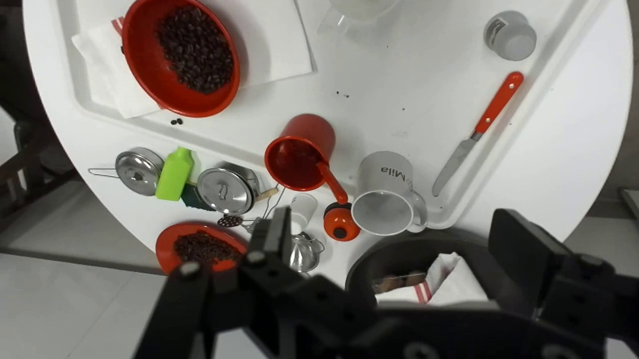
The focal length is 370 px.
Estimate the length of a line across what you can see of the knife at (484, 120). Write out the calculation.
Physical size ≈ 20.5 cm
Opposite edges: (432, 194), (520, 72)
Size in the image = √((520 − 432)² + (194 − 72)²) = 150 px
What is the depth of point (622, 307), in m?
0.113
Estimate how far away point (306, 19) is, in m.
0.455
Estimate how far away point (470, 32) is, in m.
0.423
